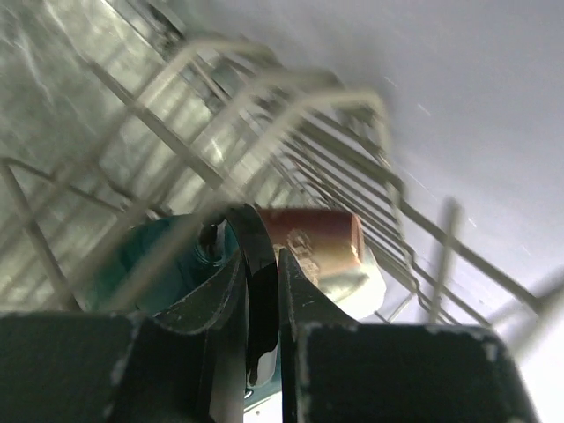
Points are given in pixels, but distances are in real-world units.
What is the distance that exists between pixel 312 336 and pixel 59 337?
0.079 ft

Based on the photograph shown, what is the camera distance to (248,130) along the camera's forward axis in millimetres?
309

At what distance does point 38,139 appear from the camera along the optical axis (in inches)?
7.71

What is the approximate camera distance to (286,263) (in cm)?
11.9

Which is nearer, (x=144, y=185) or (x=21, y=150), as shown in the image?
(x=21, y=150)

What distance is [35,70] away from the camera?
17.6cm

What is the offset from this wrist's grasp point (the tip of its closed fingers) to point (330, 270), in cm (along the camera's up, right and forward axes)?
(-2.7, 4.5, 11.9)

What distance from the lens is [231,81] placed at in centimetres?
26.4

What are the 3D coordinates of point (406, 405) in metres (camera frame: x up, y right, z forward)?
(-0.016, 0.011, 0.029)

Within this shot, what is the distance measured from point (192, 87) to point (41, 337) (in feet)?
0.785

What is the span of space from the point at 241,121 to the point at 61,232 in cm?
16.2

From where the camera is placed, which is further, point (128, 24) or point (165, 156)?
point (165, 156)

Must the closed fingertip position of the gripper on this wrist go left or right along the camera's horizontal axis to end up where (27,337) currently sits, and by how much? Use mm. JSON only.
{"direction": "left", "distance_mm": 18}

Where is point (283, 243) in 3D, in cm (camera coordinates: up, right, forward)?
(-2.4, 0.2, 27.3)

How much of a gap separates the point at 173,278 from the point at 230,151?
16.3cm

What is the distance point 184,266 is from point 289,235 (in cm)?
11.7

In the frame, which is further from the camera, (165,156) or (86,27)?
(165,156)

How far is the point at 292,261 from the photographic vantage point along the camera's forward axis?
124 millimetres

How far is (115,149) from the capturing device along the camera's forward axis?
231 mm

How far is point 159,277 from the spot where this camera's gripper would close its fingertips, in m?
0.061

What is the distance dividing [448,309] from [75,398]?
0.543 meters

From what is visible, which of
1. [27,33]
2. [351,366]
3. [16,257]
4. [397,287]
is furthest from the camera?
[397,287]

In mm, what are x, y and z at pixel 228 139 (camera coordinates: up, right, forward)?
(64, -45, 300)

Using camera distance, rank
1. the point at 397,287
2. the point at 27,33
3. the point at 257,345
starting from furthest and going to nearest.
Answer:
the point at 397,287
the point at 27,33
the point at 257,345

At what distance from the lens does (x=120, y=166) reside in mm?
242

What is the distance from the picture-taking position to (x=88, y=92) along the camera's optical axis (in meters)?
0.199

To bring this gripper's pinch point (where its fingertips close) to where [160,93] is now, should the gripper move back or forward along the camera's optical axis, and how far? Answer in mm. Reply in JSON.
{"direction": "forward", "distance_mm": 82}
